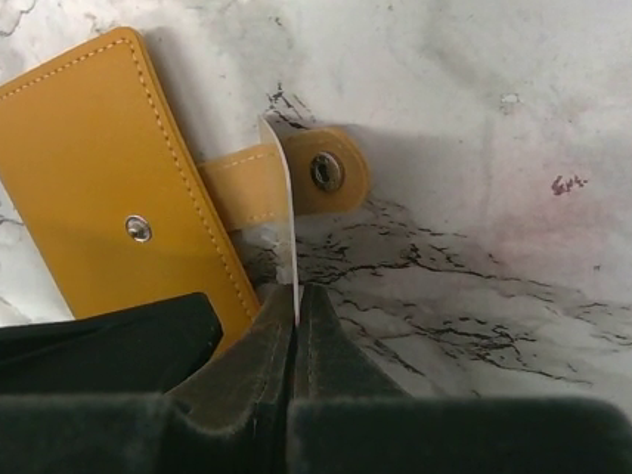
Guess how far point (508,61) is from the lens.
Answer:
Approx. 4.7 inches.
what depth is point (601,186) at
Answer:
Approx. 4.8 inches.
How far away from the viewer does point (183,121) sit?
Answer:
Approx. 6.5 inches.
Would you say point (220,30) or point (535,47) is farther from the camera?
Answer:
Point (220,30).
